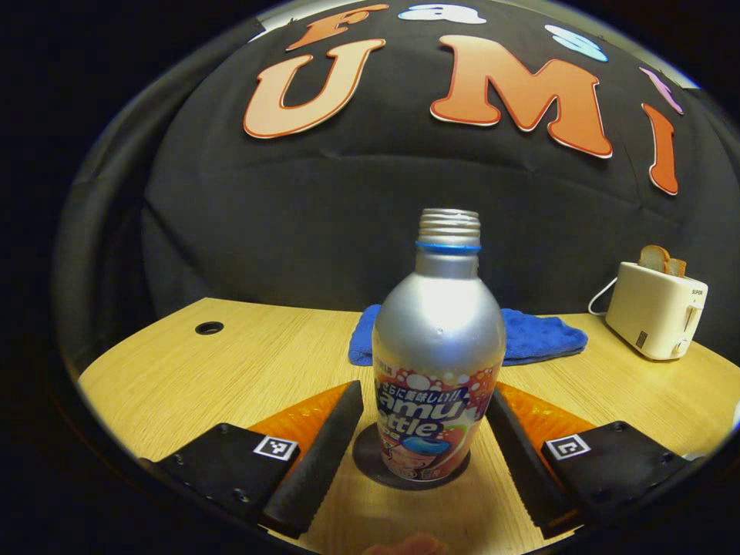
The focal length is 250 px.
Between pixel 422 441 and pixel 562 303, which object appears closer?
pixel 422 441

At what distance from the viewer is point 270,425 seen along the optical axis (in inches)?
3.67

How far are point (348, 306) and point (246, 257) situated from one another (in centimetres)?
22.5

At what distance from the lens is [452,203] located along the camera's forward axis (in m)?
0.343

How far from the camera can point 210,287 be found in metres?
0.480

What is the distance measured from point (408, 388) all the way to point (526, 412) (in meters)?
0.067

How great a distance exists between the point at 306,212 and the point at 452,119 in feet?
0.937

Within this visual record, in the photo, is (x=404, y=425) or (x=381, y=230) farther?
(x=381, y=230)

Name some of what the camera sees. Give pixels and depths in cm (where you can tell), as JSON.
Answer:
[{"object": "dark round coaster", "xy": [372, 462], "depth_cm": 13.1}, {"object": "silver water bottle", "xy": [439, 363]}]

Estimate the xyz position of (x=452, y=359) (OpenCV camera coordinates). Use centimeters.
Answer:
(2.8, 3.4, 8.0)

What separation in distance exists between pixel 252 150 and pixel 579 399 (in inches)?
25.47

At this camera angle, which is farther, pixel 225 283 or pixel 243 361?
pixel 225 283

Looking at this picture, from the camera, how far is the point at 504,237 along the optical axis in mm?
347

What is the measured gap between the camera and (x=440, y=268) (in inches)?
3.59

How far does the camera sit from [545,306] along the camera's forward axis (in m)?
0.392

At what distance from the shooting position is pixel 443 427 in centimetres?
8.9

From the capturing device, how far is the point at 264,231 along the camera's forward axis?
0.409m

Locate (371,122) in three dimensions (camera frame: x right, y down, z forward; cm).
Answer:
(-1.2, -27.7, 31.9)
